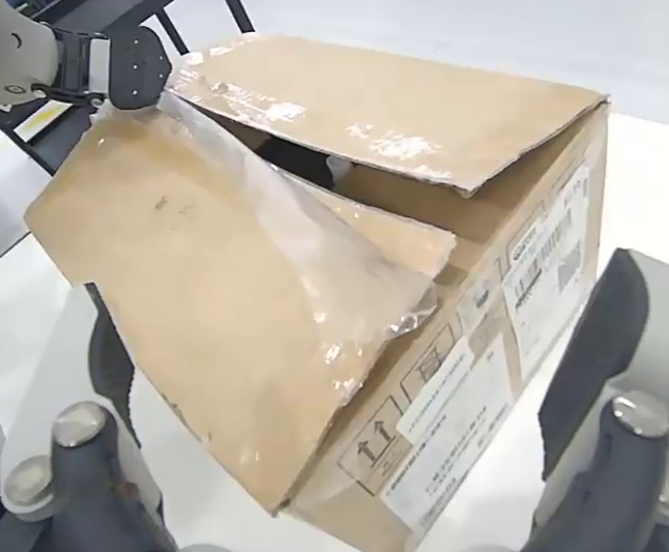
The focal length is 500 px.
1. Do you think point <18, 177> or point <471, 335> is closer to the camera? Tell me briefly.
Should be point <471, 335>.
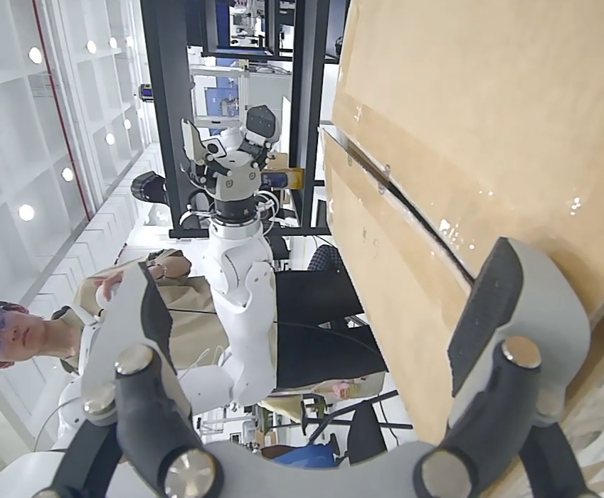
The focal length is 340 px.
2. Do you think point <596, 459> or point <555, 412> is closer to the camera? Tell me briefly.
Should be point <555, 412>.
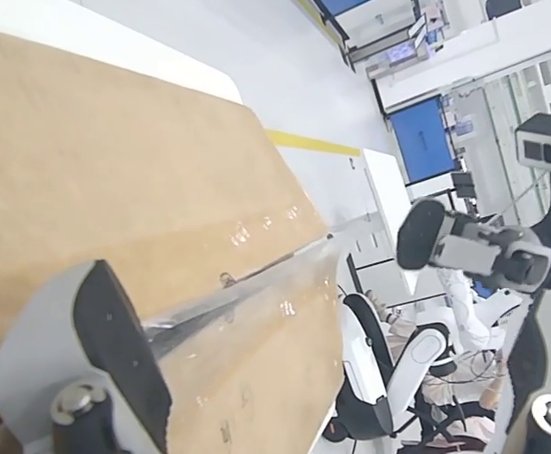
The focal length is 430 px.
3. Do you think point <403, 3> or point <57, 378> is closer to the camera? Tell me briefly.
Should be point <57, 378>.
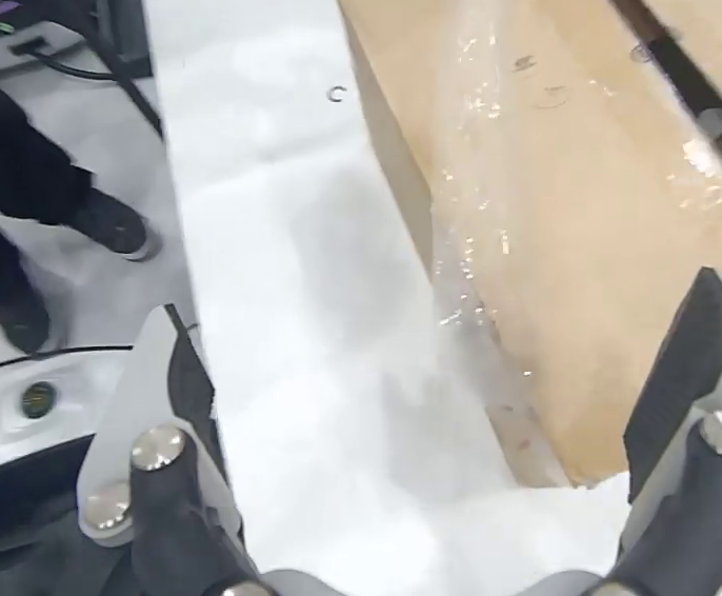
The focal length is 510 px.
4. Do you think point <62, 333> or point <416, 430> is closer to the camera? Tell me briefly.
Should be point <416, 430>.
